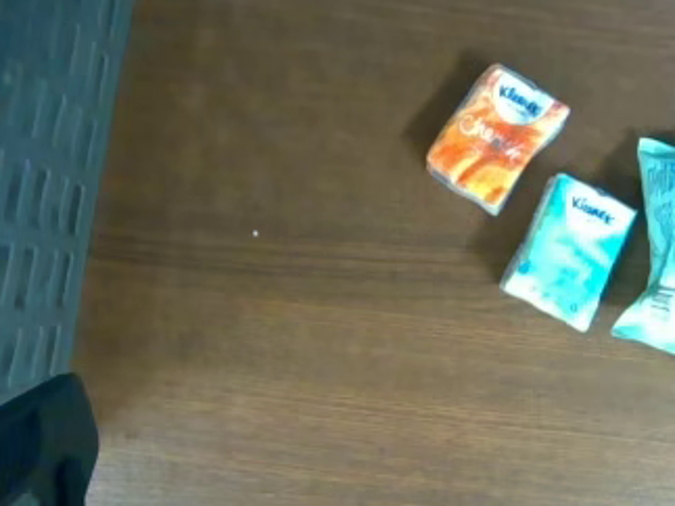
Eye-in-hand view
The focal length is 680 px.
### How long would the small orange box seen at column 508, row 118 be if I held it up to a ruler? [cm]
Roughly 7.7 cm.

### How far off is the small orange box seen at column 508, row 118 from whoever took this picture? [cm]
The camera is 39.6 cm from the small orange box seen at column 508, row 118.

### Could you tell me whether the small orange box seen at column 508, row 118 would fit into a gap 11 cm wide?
Yes.

